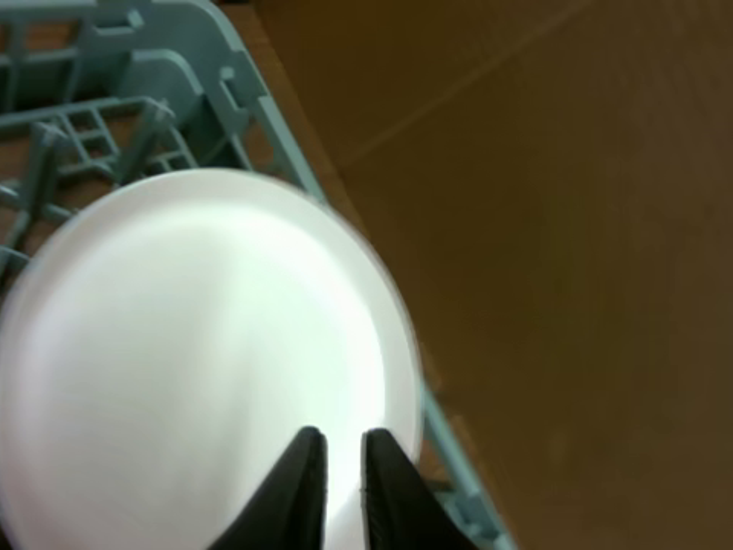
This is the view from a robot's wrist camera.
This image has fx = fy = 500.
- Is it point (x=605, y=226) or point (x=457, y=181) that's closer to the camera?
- Point (x=605, y=226).
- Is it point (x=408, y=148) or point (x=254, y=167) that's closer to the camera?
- Point (x=254, y=167).
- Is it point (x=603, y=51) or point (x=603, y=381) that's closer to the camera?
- Point (x=603, y=51).
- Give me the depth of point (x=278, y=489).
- Around 68 millimetres.
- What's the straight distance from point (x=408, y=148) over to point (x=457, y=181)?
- Around 46 millimetres.
